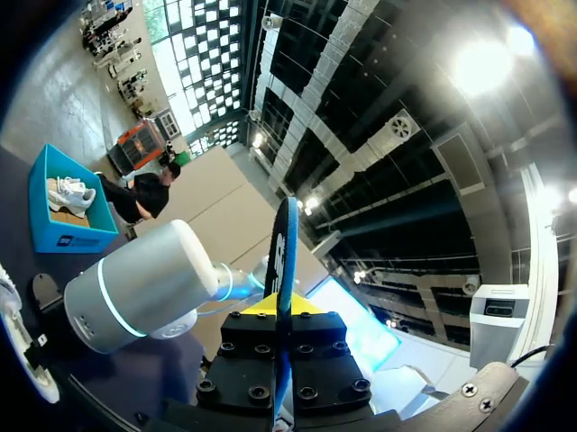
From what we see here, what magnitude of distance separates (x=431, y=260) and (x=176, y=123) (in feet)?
23.461

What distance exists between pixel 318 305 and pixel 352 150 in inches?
170.60

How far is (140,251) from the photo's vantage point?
0.446ft

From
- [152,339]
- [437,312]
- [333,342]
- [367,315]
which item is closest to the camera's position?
[333,342]

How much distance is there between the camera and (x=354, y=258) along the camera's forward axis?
751.7cm

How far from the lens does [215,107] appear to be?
6.289 m

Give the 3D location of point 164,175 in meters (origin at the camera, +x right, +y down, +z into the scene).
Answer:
(-1.246, -0.455, 1.620)

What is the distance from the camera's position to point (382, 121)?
3552mm

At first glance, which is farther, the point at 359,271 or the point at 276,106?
the point at 359,271

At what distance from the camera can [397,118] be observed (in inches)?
124.26

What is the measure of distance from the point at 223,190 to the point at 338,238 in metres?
5.843

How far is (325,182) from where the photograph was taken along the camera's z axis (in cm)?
623.8

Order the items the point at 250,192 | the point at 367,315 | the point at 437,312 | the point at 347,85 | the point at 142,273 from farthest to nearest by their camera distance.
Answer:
the point at 437,312
the point at 347,85
the point at 250,192
the point at 367,315
the point at 142,273

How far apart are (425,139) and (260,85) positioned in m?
5.500

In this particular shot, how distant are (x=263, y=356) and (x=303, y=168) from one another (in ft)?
23.845

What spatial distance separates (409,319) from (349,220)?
5.092 m

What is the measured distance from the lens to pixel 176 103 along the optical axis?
4.927 m

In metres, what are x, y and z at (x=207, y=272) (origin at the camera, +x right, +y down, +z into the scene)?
(-0.075, 0.049, 0.166)

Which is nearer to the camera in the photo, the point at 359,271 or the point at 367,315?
the point at 367,315

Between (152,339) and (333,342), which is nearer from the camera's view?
(333,342)

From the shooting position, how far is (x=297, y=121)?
544.9 cm

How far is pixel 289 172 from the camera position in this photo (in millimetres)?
7678

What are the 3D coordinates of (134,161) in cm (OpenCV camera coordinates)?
(-273.6, -106.4, 250.2)
